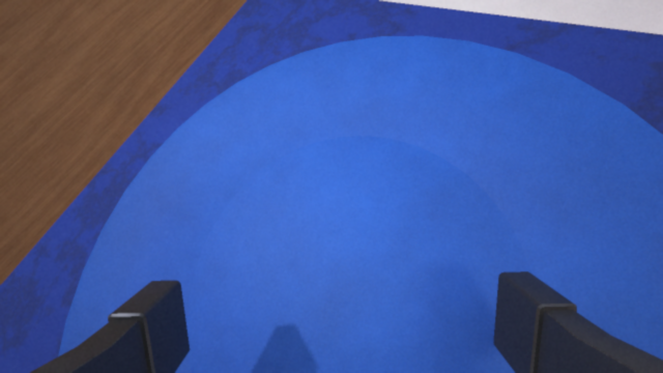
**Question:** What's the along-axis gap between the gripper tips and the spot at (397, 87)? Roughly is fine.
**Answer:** 3 inches

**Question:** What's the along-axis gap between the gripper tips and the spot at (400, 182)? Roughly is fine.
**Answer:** 2 inches

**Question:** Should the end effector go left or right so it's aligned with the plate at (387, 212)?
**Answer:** right

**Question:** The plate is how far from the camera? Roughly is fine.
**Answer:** 5 inches

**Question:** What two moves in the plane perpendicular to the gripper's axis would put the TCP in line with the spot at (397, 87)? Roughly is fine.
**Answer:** 1 inch right, 3 inches up

